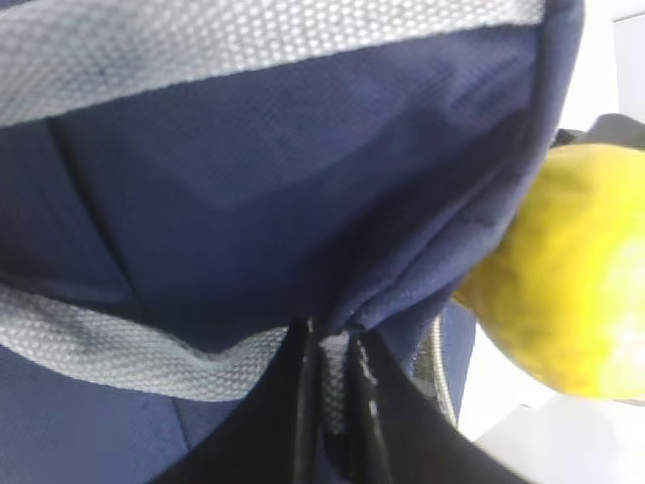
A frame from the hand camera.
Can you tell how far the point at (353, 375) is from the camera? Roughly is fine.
approx. 10 centimetres
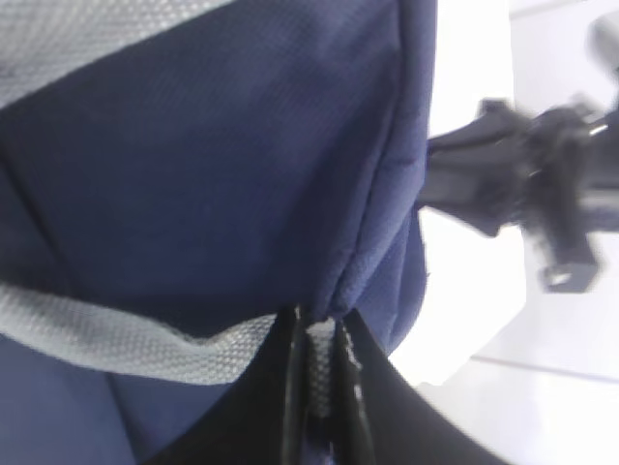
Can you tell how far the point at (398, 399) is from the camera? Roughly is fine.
approx. 8 centimetres
